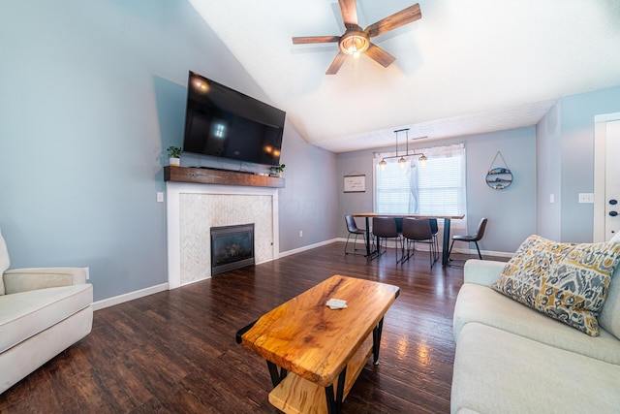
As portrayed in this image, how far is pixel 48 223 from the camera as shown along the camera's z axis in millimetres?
2180

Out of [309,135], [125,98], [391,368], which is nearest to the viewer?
[391,368]

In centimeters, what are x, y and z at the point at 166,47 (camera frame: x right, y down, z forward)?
(-182, -202, 302)

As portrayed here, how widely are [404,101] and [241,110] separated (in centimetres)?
254

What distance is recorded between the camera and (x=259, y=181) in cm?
398

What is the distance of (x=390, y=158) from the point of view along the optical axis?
18.2 ft

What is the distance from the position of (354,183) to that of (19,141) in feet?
18.3

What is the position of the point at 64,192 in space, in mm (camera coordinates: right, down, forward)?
(-2323, -137, 2258)

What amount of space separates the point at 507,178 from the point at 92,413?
5.99 metres

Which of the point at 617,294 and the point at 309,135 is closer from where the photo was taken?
the point at 617,294

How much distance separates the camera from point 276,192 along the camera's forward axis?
14.8 feet

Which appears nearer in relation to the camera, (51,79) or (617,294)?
(617,294)

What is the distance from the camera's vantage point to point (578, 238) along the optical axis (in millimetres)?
2996

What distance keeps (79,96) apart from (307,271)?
3316 millimetres

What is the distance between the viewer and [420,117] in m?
3.98

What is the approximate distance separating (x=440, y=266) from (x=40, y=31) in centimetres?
551

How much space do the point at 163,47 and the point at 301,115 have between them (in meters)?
2.38

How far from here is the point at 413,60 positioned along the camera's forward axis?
125 inches

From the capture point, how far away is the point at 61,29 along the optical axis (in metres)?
2.25

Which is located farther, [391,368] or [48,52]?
[48,52]

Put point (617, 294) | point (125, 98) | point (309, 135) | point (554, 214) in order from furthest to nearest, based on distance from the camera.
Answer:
point (309, 135)
point (554, 214)
point (125, 98)
point (617, 294)

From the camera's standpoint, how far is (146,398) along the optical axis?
4.37 ft

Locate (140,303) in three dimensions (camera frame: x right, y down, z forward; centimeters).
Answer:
(-181, 104, 256)
